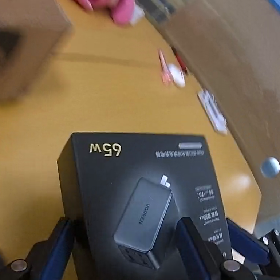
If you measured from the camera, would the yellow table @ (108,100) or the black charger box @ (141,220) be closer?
the black charger box
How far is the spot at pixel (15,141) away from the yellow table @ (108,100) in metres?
~0.137m
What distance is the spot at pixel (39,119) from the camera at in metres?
~0.186m
